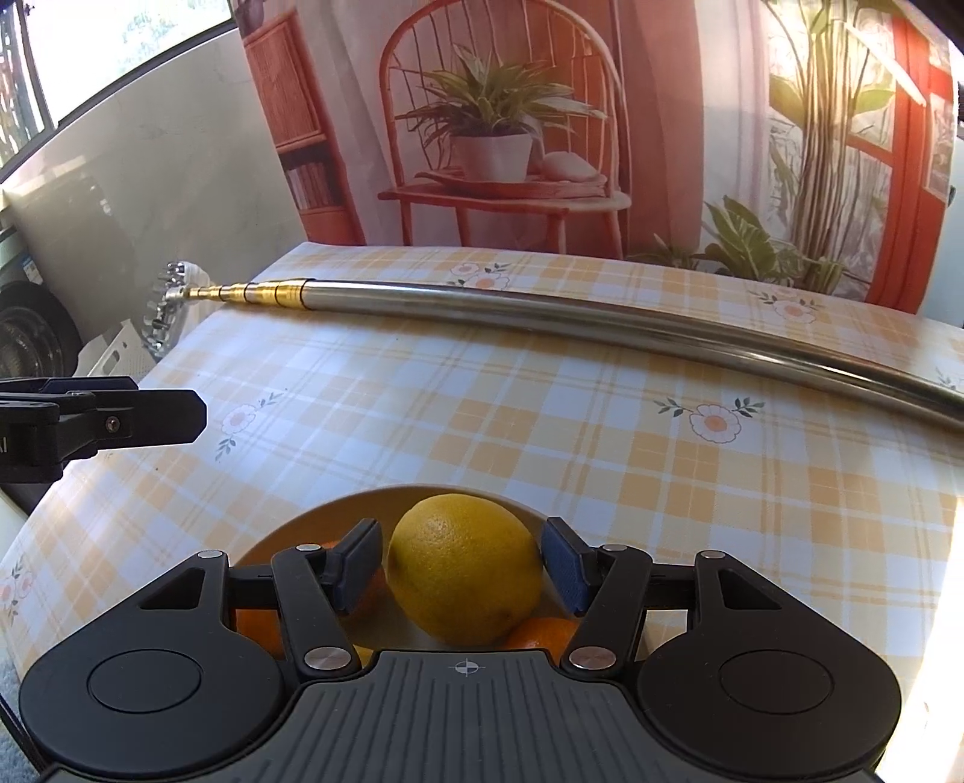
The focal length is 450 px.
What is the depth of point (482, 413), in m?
0.268
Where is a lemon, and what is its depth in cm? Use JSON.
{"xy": [464, 567], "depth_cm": 11.3}
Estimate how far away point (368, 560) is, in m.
0.114
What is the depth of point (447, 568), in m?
0.114
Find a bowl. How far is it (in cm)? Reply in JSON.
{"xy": [314, 517], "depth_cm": 20.2}
